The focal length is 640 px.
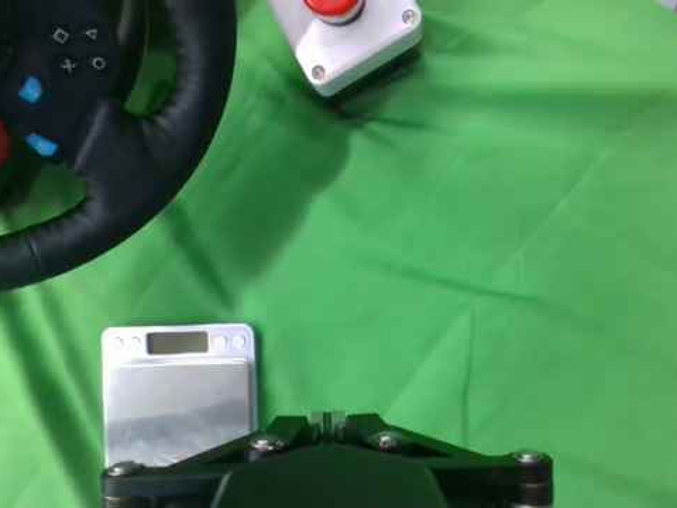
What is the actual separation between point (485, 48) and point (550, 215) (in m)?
0.08

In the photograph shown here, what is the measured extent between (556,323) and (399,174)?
0.10 m

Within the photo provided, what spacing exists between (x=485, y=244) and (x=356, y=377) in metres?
0.08

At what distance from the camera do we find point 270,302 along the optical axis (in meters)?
0.29

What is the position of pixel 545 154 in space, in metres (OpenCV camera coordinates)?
(0.091, -0.044, 0.281)

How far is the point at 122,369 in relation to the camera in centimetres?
28.4

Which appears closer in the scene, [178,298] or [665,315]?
[665,315]

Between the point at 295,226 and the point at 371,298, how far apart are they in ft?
0.16

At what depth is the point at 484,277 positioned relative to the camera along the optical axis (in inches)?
11.14

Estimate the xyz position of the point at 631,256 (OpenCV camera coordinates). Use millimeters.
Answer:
(125, 1, 273)

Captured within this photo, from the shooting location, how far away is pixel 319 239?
0.960 ft

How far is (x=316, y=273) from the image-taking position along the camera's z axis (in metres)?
0.29

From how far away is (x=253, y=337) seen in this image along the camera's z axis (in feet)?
0.93

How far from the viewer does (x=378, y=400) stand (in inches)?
11.23

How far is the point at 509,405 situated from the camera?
277 millimetres

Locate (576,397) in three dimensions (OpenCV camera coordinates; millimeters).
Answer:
(101, 61, 273)

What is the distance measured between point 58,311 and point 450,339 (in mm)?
183

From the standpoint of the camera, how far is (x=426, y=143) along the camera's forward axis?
0.29 metres

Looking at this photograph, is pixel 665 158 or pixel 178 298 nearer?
pixel 665 158

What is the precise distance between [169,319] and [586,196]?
19.5 centimetres

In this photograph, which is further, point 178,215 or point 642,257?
point 178,215
